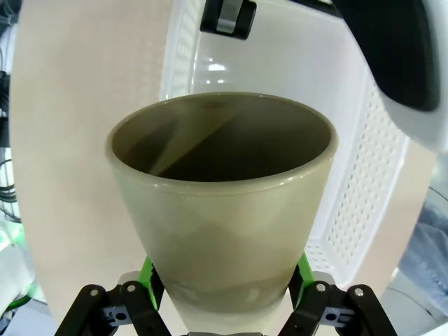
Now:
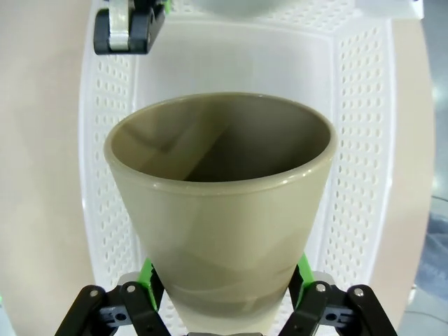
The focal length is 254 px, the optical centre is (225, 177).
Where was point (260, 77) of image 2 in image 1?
[306, 57]
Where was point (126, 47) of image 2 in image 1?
[231, 31]
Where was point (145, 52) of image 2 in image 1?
[244, 37]
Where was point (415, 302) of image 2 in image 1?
[396, 281]
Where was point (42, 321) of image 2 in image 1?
[68, 260]
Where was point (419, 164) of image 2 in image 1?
[424, 154]
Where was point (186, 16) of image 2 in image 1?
out of view
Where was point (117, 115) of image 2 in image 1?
[183, 74]
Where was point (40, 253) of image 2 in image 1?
[79, 193]
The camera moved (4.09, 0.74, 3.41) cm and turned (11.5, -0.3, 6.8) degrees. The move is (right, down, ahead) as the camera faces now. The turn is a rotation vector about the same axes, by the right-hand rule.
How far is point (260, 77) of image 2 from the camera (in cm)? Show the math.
In image 1: (306, 57)
Lens distortion: too large to triangulate
Depth ≈ 21.9 cm
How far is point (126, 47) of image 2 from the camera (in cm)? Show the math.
In image 1: (231, 31)
Lens distortion: too large to triangulate
Depth ≈ 9.9 cm
